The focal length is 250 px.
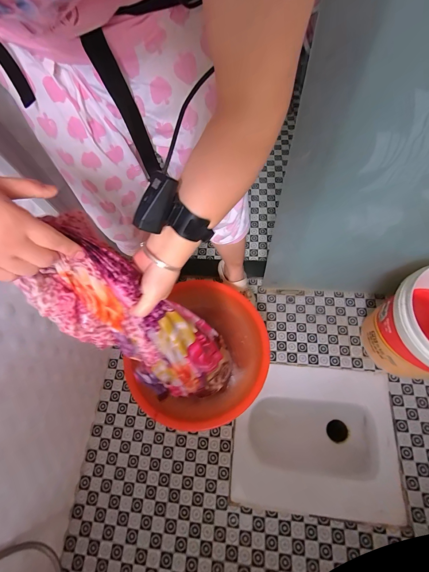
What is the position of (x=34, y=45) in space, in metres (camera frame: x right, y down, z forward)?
(-0.240, -0.321, 0.332)

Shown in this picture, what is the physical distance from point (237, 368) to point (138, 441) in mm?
395

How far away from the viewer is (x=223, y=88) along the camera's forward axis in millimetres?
230

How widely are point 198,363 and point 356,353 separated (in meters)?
0.623

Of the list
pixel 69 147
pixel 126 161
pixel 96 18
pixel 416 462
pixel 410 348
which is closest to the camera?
pixel 96 18

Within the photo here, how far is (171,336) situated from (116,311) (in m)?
0.121

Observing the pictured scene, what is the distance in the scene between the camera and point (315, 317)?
92.7 centimetres

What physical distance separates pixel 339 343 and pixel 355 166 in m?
0.634

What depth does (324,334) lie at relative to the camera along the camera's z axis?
90.0 cm

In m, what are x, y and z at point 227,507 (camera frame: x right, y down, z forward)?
(0.038, 0.644, 0.725)

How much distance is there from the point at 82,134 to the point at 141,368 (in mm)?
544

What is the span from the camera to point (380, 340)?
0.773 meters

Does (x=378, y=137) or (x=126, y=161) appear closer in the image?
(x=378, y=137)

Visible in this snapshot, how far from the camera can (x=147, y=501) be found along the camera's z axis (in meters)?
0.740

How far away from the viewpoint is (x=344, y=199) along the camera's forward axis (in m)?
0.520

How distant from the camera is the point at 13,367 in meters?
0.544

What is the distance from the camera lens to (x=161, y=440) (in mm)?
802

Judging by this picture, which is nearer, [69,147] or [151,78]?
[151,78]

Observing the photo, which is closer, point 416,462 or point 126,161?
point 126,161

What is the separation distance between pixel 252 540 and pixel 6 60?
1.141 metres

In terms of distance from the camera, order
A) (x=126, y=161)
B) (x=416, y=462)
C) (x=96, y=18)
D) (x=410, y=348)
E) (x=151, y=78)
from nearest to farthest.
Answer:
(x=96, y=18), (x=151, y=78), (x=126, y=161), (x=410, y=348), (x=416, y=462)

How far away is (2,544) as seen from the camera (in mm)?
522

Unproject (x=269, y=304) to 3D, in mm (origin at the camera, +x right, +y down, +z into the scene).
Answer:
(210, 71, 949)
